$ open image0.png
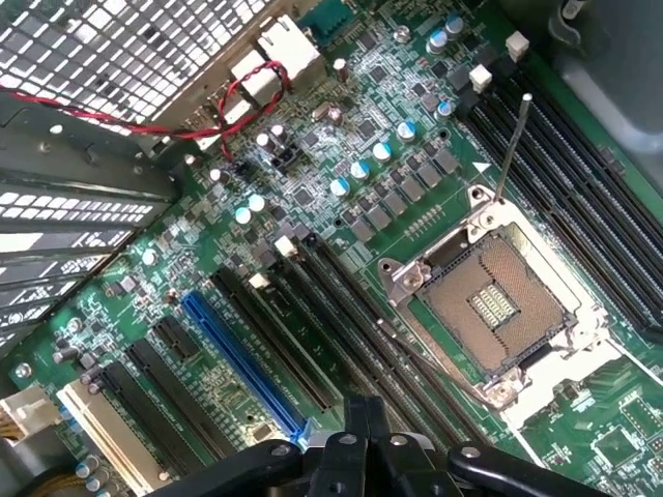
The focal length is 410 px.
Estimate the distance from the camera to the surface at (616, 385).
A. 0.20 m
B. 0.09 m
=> A
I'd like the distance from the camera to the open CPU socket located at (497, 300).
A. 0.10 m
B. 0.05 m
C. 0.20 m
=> C
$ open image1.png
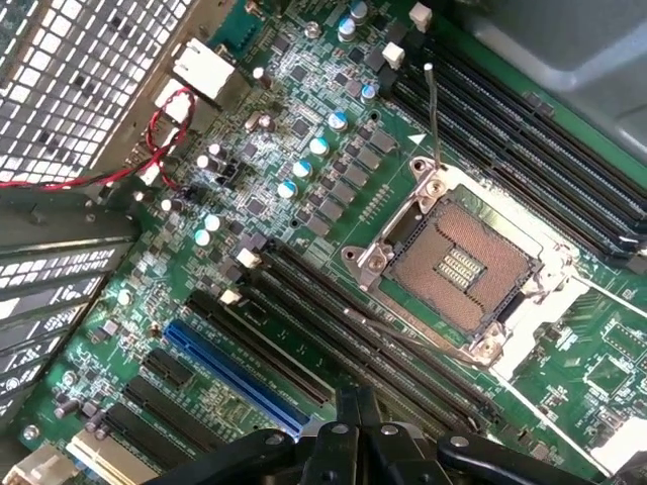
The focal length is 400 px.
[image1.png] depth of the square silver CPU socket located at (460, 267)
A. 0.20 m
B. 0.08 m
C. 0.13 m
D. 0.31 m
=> A
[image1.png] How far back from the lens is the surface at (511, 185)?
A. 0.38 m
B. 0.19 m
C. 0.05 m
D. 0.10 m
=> B
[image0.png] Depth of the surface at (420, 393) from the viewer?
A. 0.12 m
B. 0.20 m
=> B
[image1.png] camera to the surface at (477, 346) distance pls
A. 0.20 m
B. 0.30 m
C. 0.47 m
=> A
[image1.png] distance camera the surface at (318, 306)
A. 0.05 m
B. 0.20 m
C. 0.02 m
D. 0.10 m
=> B
